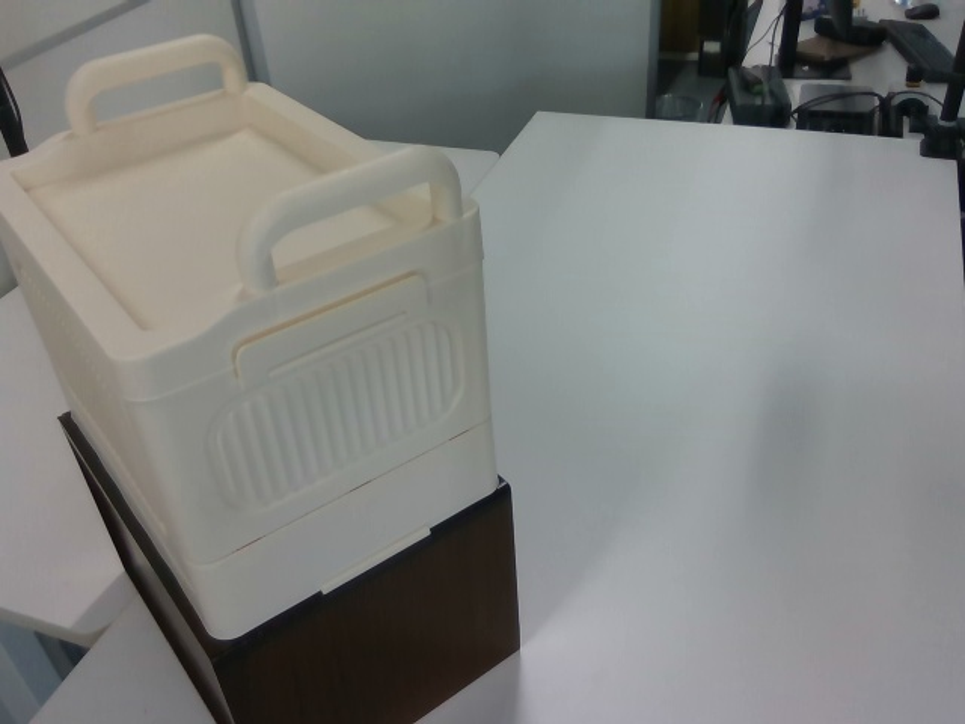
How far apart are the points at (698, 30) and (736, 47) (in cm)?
12.9
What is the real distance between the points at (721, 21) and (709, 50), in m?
0.042
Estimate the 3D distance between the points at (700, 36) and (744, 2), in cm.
11.0
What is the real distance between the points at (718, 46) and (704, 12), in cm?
4.2
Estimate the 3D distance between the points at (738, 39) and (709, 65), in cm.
9.8
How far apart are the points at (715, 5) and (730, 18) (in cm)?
3.9
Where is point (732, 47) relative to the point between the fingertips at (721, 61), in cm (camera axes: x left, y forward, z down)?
-2.0, 3.0, -2.5
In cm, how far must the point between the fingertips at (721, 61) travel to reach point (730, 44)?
4.4
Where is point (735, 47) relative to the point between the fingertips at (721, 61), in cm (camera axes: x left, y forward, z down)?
-2.3, 2.9, -2.5
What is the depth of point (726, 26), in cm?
93.7
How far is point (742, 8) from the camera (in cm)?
100.8
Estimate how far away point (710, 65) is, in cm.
96.3
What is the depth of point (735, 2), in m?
0.936
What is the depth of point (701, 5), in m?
0.916
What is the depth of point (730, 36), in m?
1.033
